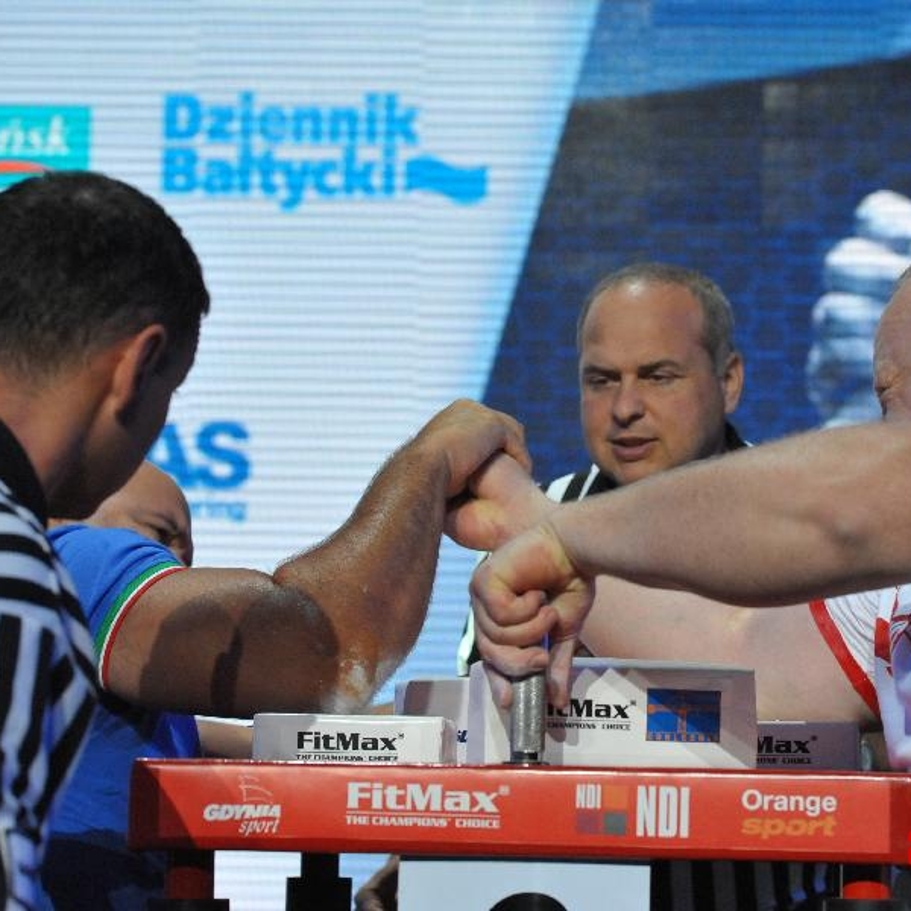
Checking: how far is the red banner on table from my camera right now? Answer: around 2.76 m
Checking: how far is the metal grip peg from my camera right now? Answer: around 2.90 m
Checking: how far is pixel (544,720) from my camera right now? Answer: around 2.93 m
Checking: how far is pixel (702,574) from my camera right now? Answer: around 2.82 m
